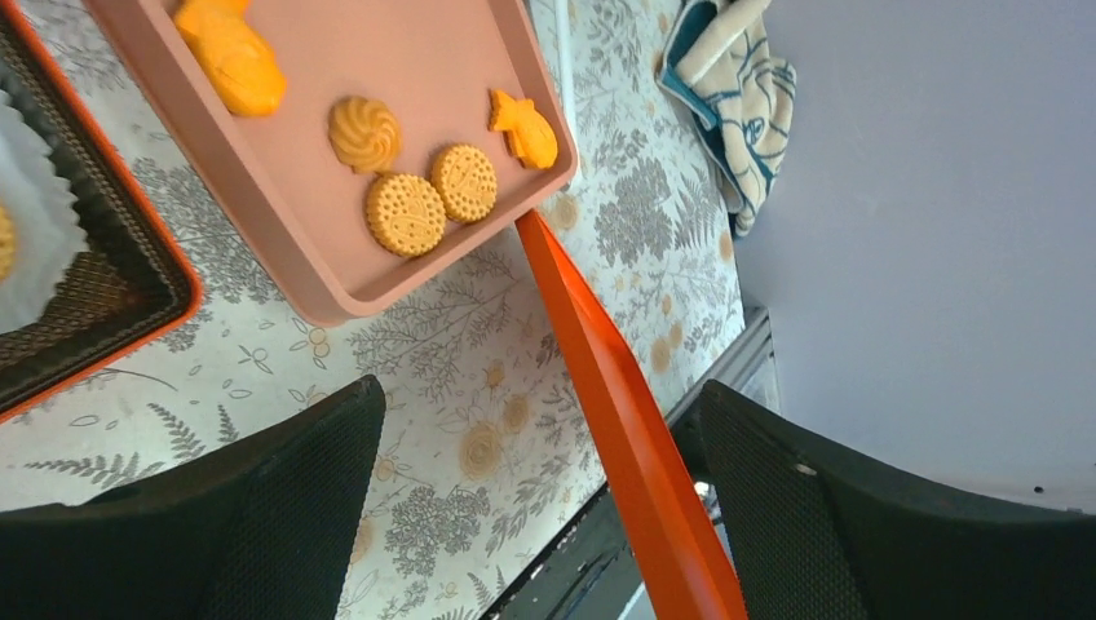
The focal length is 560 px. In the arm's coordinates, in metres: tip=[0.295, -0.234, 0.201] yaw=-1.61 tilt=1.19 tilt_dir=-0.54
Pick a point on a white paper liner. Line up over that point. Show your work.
White paper liner: pixel (35, 196)
Going straight down, the gripper lands at: (245, 372)
Offset right in the image: about -0.083 m
Offset up in the image: about 0.067 m
Image right, in the arm's axes = (cos(yaw), sin(yaw)) = (cos(-1.61), sin(-1.61)) = (-0.039, -0.999)
Image up, in the arm's axes = (-sin(yaw), cos(yaw)) = (0.999, -0.039)
Move = offset right * image right + offset up * image up = -0.083 * (-0.039, -0.999) + 0.067 * (0.999, -0.039) = (0.070, 0.080) m
Goal = tip + move = (0.295, -0.234) + (0.070, 0.080) = (0.365, -0.154) m
Length of the move = sqrt(0.070^2 + 0.080^2) = 0.106 m
Lined up already (within 0.02 m)? 0.106 >= 0.02, so no
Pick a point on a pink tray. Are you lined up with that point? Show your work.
Pink tray: pixel (416, 54)
Going straight down, the gripper lands at: (245, 372)
Offset right in the image: about 0.078 m
Offset up in the image: about 0.188 m
Image right, in the arm's axes = (cos(yaw), sin(yaw)) = (cos(-1.61), sin(-1.61)) = (-0.039, -0.999)
Image up, in the arm's axes = (-sin(yaw), cos(yaw)) = (0.999, -0.039)
Move = offset right * image right + offset up * image up = 0.078 * (-0.039, -0.999) + 0.188 * (0.999, -0.039) = (0.185, -0.085) m
Goal = tip + move = (0.295, -0.234) + (0.185, -0.085) = (0.480, -0.319) m
Length of the move = sqrt(0.185^2 + (-0.085)^2) = 0.204 m
Lined up (within 0.02 m)? 0.204 >= 0.02, so no
